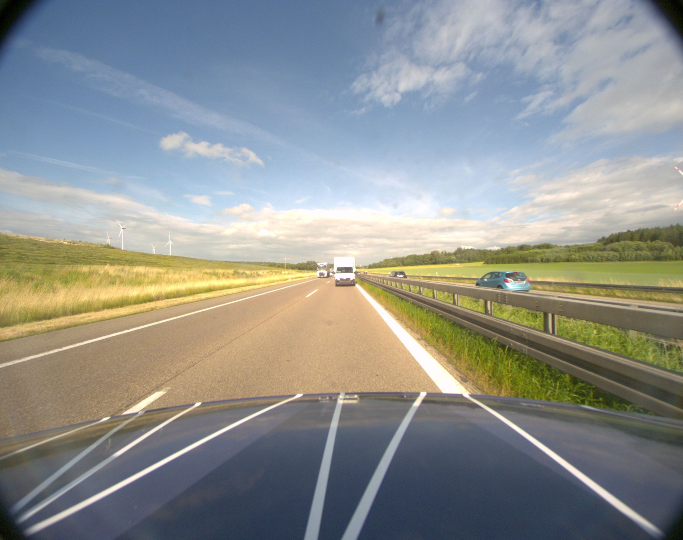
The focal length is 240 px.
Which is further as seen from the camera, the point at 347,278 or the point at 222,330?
the point at 347,278

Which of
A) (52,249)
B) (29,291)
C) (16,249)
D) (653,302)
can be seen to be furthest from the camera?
(52,249)

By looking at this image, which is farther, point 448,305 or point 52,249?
point 52,249

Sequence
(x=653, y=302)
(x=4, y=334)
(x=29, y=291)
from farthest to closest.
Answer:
(x=29, y=291) → (x=653, y=302) → (x=4, y=334)

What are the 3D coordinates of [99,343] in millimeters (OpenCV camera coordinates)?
(-6392, 1842, 6292)

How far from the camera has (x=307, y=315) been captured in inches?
360

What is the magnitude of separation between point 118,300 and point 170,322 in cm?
752

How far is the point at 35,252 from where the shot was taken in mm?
36145

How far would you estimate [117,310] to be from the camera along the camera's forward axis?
500 inches

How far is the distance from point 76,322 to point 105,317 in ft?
3.47

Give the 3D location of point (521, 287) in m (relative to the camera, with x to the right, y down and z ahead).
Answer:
(10.45, 0.84, 14.06)

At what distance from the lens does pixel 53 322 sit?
32.2 feet

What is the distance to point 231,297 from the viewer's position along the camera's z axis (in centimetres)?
1789

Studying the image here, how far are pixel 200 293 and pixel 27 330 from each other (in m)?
12.0

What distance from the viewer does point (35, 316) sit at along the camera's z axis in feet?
31.9

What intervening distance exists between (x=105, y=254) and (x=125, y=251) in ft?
68.3

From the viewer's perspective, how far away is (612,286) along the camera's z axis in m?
14.5

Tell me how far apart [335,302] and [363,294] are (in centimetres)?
480

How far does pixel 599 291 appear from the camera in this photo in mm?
15456

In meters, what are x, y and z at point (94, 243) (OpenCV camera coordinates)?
(-77.41, -9.04, 74.87)

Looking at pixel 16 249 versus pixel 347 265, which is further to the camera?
pixel 16 249

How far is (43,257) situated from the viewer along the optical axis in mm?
34787

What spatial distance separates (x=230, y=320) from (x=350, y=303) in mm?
5832
